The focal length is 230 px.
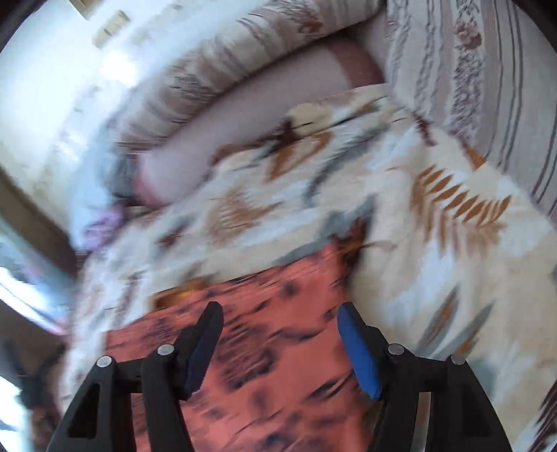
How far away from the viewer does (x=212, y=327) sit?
94 millimetres

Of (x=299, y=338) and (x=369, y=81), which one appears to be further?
(x=369, y=81)

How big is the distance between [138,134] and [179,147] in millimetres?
123

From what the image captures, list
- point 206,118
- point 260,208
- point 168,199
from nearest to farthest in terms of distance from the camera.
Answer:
point 260,208 → point 206,118 → point 168,199

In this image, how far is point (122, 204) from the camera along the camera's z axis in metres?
0.643

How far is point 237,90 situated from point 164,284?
0.460 m

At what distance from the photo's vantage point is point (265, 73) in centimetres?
44.6

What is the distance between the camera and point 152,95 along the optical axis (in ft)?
1.262

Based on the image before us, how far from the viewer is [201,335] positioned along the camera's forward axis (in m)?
0.083

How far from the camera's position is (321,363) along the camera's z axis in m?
0.169

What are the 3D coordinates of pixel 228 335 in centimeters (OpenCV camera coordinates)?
(-5.7, 12.3, 23.1)

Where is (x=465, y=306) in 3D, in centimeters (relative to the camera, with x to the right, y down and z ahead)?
(16.9, 6.8, 14.1)

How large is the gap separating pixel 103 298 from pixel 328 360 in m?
0.651

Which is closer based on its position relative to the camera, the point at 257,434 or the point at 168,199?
the point at 257,434

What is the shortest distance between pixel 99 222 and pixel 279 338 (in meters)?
0.767

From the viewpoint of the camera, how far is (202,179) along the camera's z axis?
584 mm

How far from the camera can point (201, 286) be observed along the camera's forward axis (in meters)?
0.317
